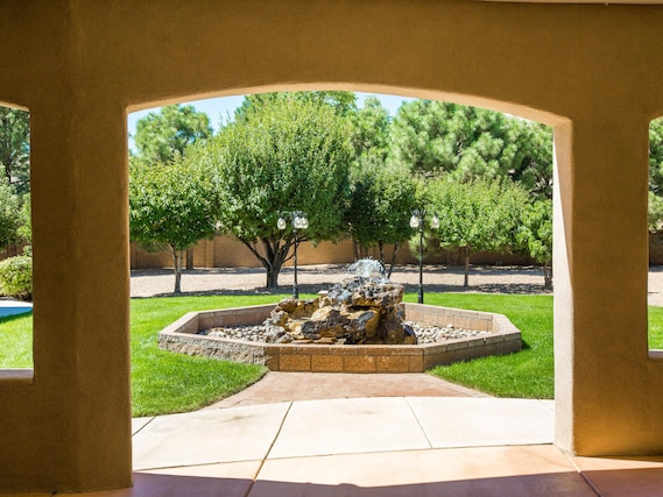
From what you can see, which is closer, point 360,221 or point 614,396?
point 614,396

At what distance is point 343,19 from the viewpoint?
13.7 feet

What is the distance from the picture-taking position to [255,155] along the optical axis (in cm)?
1984

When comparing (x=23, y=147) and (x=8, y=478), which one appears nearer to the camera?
(x=8, y=478)

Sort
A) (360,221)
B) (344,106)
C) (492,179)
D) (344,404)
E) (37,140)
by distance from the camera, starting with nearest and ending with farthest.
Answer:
(37,140) < (344,404) < (360,221) < (492,179) < (344,106)

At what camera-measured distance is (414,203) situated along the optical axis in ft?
74.3

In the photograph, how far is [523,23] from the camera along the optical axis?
4.35 metres

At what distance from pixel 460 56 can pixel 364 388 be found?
15.8 feet

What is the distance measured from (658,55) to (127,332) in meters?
4.01

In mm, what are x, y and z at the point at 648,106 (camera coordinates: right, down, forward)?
(2191, -983, 4404)

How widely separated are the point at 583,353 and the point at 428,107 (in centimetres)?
2858

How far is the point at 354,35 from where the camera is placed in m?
4.19

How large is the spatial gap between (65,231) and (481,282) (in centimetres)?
2216

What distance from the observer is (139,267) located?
30730mm

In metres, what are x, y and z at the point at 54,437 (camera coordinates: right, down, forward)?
(-1.71, 1.17, 3.96)

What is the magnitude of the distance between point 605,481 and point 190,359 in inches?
262

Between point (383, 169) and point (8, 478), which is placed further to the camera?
point (383, 169)

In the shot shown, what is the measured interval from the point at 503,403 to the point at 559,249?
7.33ft

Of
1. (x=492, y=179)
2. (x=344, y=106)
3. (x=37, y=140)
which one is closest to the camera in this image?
(x=37, y=140)

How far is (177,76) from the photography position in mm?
4040

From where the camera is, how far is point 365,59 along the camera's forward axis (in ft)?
13.8

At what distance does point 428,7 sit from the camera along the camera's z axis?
4259 mm

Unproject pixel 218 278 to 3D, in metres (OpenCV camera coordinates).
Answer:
(-4.62, 1.24, 26.12)
